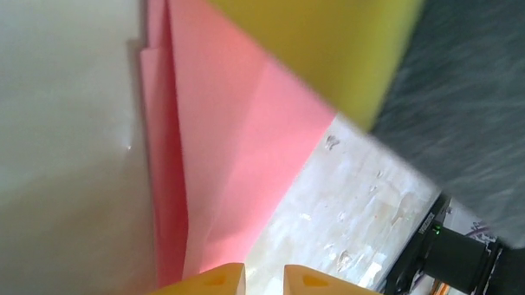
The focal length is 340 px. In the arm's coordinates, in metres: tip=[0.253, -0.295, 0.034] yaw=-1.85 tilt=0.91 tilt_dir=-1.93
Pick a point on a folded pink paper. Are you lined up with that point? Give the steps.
Folded pink paper: at (225, 135)
Spot straight below the gripper: (216, 248)
Offset right in the image ~ 0.007 m
Offset up in the image ~ 0.036 m
Image right, in the arm's axes = (cos(yaw), sin(yaw)) = (cos(-1.85), sin(-1.85)) = (-0.276, -0.961)
Image up, in the arm's axes = (-sin(yaw), cos(yaw)) = (0.961, -0.276)
Move = offset right * image right + offset up * image up = 0.007 * (-0.276, -0.961) + 0.036 * (0.961, -0.276) = (0.033, -0.017) m
Goal = tip + move = (0.253, -0.295) + (0.033, -0.017) = (0.286, -0.312) m
Distance to move = sqrt(0.033**2 + (-0.017)**2) = 0.037 m
Lined up (within 0.02 m)? 0.037 >= 0.02, so no
